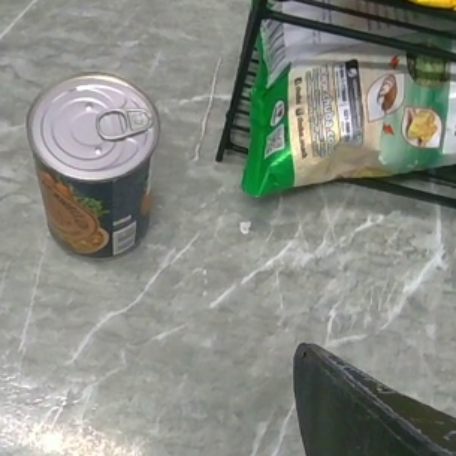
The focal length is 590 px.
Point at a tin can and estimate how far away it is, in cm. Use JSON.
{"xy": [94, 123], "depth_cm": 33.1}
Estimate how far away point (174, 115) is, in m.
0.466
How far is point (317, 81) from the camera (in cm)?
37.8
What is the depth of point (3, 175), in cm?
43.7
